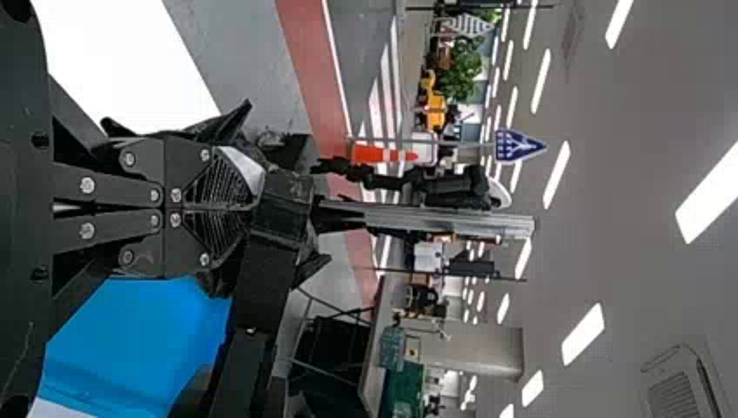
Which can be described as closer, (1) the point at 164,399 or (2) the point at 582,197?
(1) the point at 164,399

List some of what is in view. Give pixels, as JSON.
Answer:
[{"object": "black packet", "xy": [248, 169]}]

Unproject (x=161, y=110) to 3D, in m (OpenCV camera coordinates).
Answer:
(-0.265, -0.124, 0.476)

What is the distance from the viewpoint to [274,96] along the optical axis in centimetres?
237.7

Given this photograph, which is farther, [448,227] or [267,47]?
[267,47]

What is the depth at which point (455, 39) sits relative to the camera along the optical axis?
1130.7 cm

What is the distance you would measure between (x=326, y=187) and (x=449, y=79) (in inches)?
377.96

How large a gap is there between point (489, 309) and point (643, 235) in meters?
5.697

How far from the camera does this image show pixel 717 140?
230.6 cm

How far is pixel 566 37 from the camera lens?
569.9 cm

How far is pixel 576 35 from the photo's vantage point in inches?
205.59

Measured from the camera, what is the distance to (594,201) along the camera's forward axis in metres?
4.148

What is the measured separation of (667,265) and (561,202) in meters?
2.684

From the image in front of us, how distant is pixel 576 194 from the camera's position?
469.9 centimetres

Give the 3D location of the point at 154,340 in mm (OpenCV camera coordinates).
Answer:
(-262, 162, 454)

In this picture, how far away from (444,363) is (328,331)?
14.920 ft

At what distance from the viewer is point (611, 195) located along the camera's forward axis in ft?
12.280
